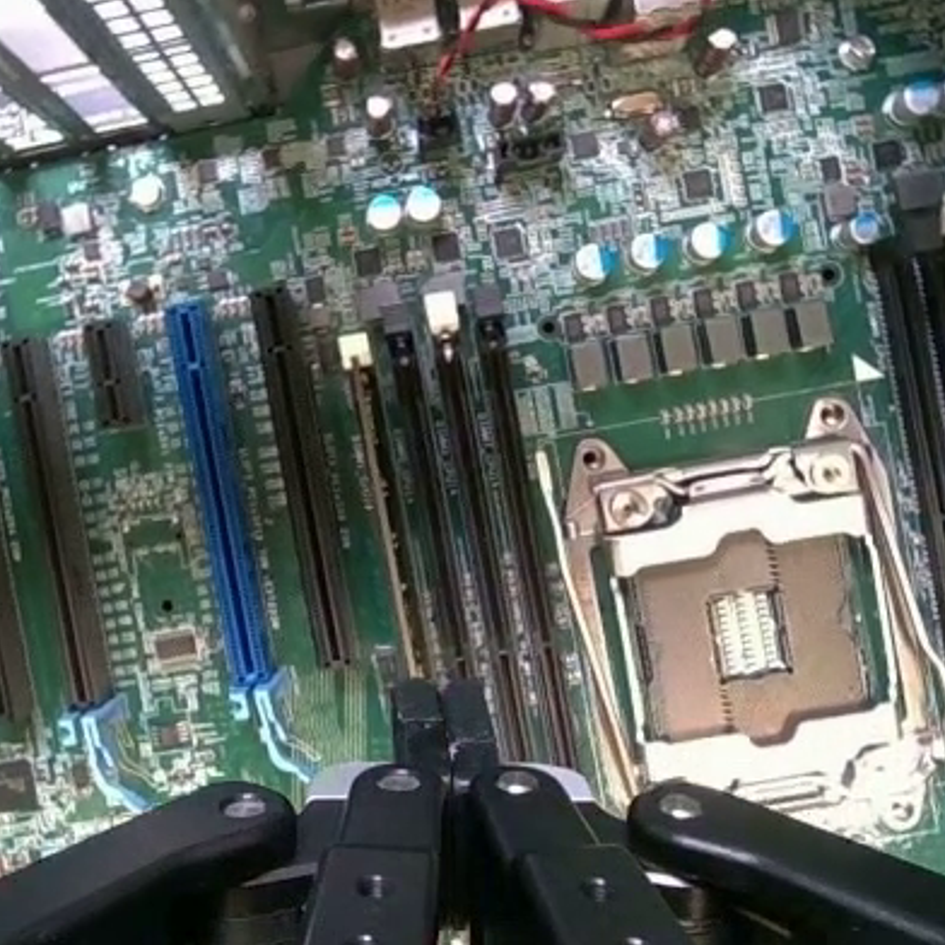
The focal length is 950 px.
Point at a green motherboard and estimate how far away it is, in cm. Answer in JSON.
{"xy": [136, 261], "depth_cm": 23.0}
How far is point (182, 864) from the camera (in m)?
0.09
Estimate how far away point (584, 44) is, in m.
0.22
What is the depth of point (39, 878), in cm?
8.8
